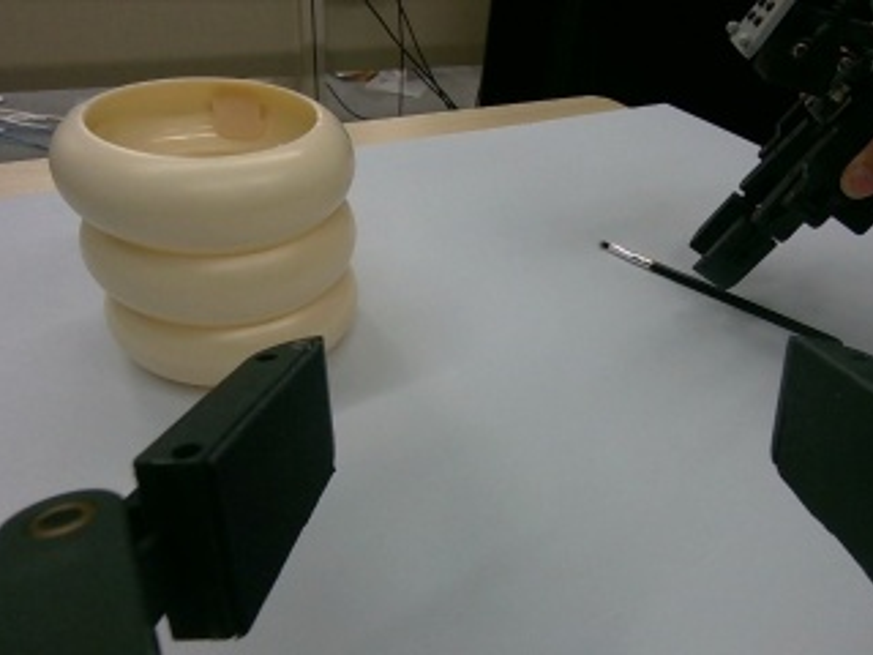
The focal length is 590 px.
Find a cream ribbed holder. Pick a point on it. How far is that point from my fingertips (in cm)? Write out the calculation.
Where the fingertips would meet: at (557, 367), depth: about 11.4 cm
Cream ribbed holder: at (203, 162), depth: about 19.3 cm
Forward = object depth - fingertip depth = 19.3 - 11.4 = 7.9 cm
Right of the fingertips: about -10.9 cm
Down from the fingertips: about -6.2 cm
Distance = sqrt(forward^2 + right^2 + down^2) = sqrt(7.9^2 + (-10.9)^2 + (-6.2)^2) = 14.8 cm
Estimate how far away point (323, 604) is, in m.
0.183
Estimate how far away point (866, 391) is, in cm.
8.1
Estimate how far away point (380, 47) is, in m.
1.610
